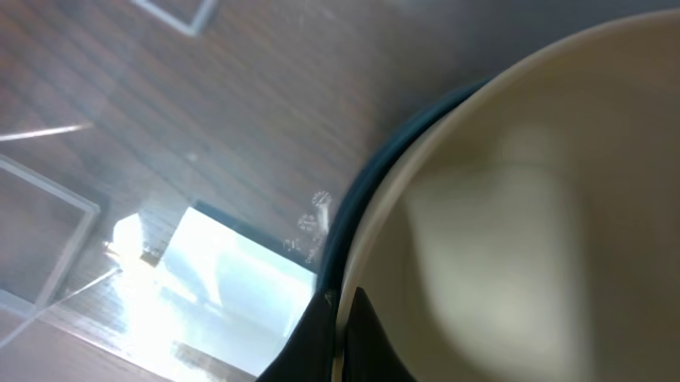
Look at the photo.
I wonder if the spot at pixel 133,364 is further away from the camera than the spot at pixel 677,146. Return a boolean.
True
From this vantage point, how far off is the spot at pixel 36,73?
The camera is 16.9cm from the spot at pixel 36,73.
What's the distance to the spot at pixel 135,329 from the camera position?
The camera is 19.1cm from the spot at pixel 135,329.
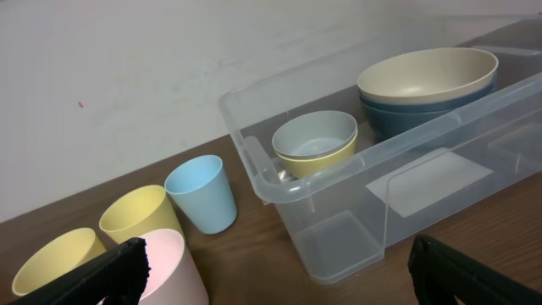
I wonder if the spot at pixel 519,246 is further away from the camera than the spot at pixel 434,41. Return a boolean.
False
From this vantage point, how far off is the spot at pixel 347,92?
The camera is 45.6cm from the spot at pixel 347,92.
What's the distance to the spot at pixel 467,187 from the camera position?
The camera is 26.3cm from the spot at pixel 467,187.
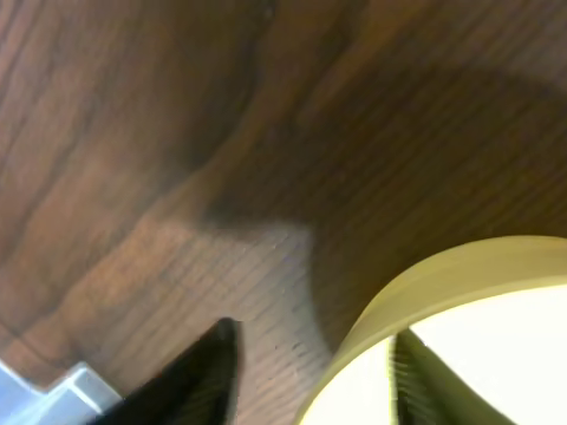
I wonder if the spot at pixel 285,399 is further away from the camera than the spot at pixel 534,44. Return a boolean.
True
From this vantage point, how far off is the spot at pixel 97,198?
The camera is 13.3cm from the spot at pixel 97,198.
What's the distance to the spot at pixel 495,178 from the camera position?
The camera is 9.8cm from the spot at pixel 495,178.
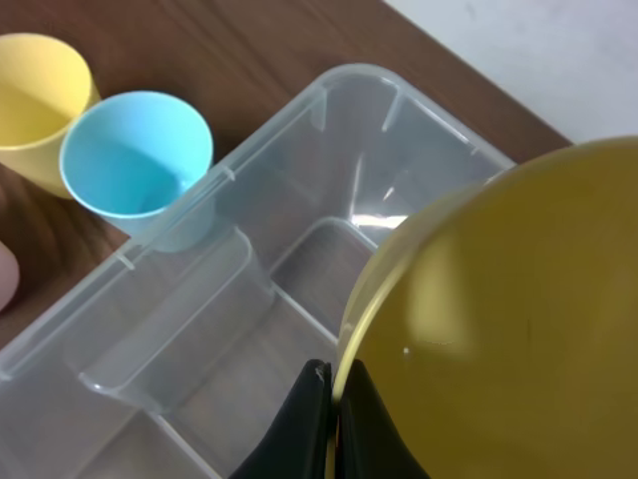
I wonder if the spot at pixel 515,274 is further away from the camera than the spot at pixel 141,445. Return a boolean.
False
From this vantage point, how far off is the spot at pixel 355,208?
The camera is 30.5cm from the spot at pixel 355,208.
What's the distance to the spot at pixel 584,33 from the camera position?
The camera is 28.7cm from the spot at pixel 584,33.
